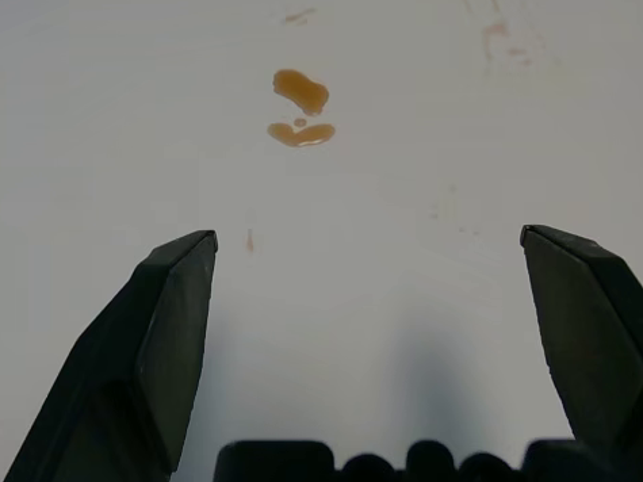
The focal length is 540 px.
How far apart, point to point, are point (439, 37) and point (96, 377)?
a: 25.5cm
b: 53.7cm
a: 25.5cm

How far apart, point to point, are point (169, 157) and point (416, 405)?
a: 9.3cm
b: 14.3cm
b: 14.3cm

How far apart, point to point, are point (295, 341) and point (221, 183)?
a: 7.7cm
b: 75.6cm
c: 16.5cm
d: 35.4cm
a: 7.7cm

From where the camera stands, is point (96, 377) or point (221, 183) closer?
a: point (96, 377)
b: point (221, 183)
a: point (96, 377)

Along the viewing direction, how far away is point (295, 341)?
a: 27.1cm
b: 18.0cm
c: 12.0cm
b: 18.0cm

